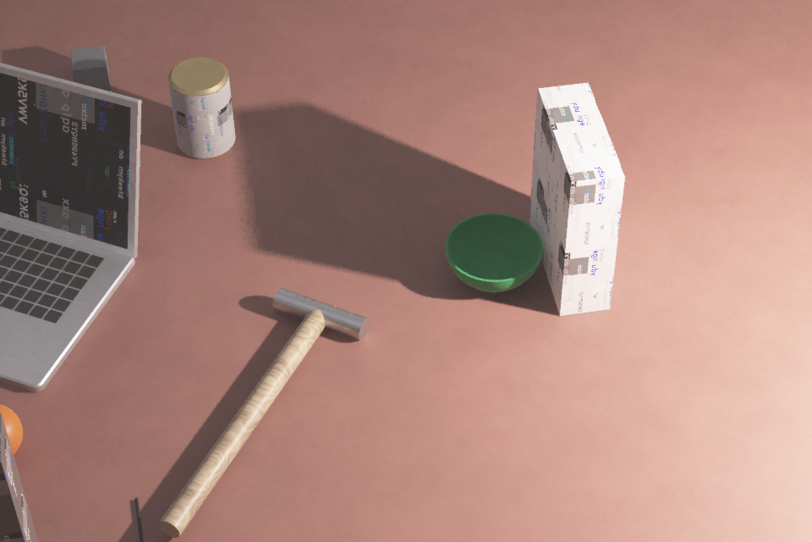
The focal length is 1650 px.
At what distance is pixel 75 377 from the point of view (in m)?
1.825

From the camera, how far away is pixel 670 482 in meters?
1.715

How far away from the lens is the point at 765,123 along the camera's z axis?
211.6 centimetres

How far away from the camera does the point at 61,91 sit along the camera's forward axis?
187.3 cm

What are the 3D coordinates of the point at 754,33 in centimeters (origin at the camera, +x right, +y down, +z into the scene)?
(47.5, -32.4, 224.8)

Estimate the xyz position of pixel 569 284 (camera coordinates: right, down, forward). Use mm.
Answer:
(184, 16, 1847)

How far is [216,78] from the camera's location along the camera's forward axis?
2.016m

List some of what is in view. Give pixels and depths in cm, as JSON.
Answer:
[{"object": "box", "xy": [575, 197], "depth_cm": 175.2}, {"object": "can", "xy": [202, 107], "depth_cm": 201.4}]

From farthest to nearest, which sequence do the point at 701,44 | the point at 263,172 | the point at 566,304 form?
the point at 701,44, the point at 263,172, the point at 566,304

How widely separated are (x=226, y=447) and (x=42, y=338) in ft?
0.908

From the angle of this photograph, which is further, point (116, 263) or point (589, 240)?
point (116, 263)

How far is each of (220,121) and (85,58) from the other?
23.8 cm

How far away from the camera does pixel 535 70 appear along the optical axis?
7.205ft

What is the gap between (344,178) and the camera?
2050 millimetres

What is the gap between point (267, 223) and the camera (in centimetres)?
199.5

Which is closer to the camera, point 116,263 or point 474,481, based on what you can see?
point 474,481

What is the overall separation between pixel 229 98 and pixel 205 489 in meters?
0.561

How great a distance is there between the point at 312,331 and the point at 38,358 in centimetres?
30.5
